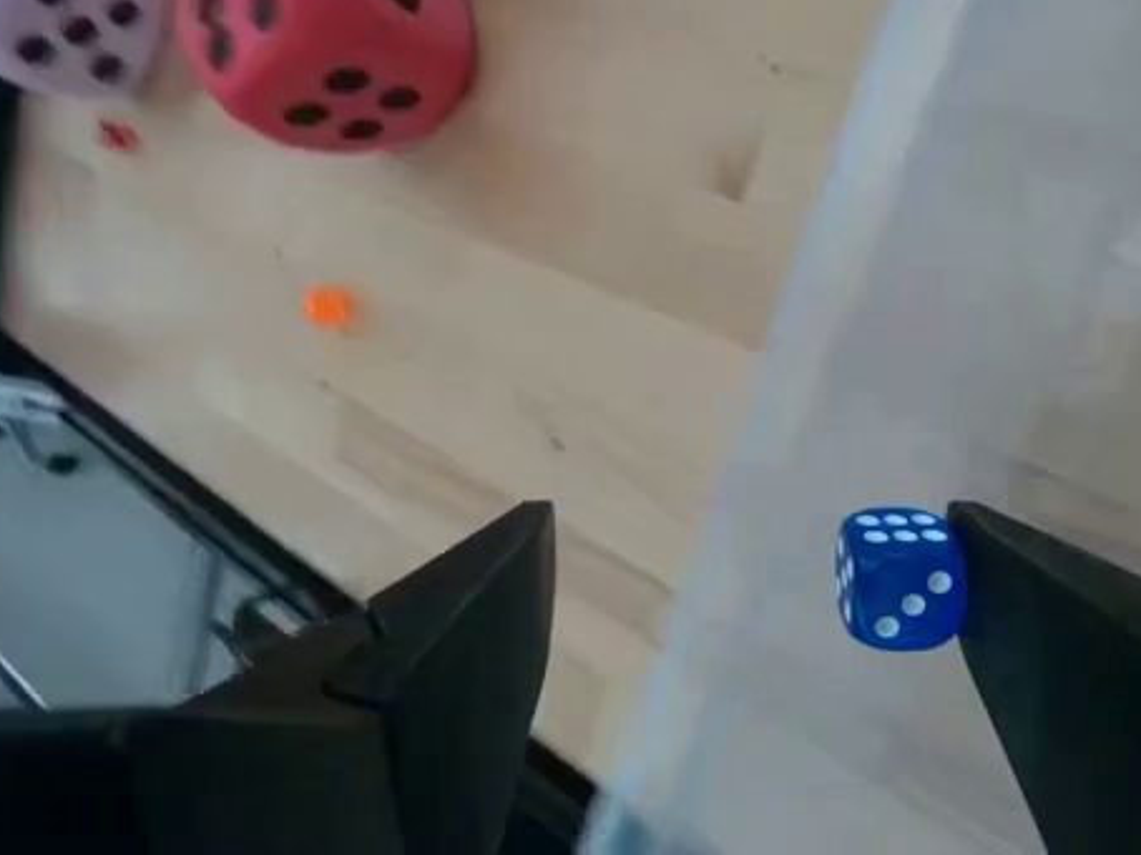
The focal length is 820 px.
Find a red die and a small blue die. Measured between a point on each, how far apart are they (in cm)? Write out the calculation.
Red die: at (325, 33), depth ~ 28.3 cm
Small blue die: at (900, 557), depth ~ 10.1 cm
Gap across the image ~ 21.1 cm
Depth gap = 28.3 - 10.1 = 18.2 cm
Distance = sqrt(gap across the image**2 + depth gap**2) = sqrt(21.1**2 + 18.2**2) = 27.9 cm
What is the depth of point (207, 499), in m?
0.454
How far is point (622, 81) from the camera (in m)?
0.305
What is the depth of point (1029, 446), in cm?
24.1
